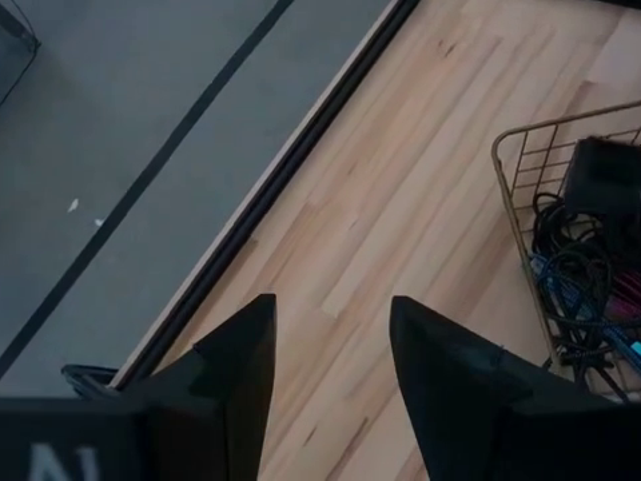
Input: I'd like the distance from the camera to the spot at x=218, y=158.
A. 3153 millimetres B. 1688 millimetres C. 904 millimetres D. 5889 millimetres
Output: B. 1688 millimetres
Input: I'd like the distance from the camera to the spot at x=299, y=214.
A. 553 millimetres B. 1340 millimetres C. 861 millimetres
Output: A. 553 millimetres
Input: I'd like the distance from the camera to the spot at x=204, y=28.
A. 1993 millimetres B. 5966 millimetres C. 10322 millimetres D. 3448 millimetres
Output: A. 1993 millimetres
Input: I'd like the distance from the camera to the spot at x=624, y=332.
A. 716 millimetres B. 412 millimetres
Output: B. 412 millimetres
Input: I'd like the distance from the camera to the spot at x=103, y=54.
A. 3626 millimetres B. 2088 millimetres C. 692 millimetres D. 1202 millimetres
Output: B. 2088 millimetres
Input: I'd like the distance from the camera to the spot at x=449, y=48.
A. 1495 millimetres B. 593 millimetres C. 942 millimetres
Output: B. 593 millimetres
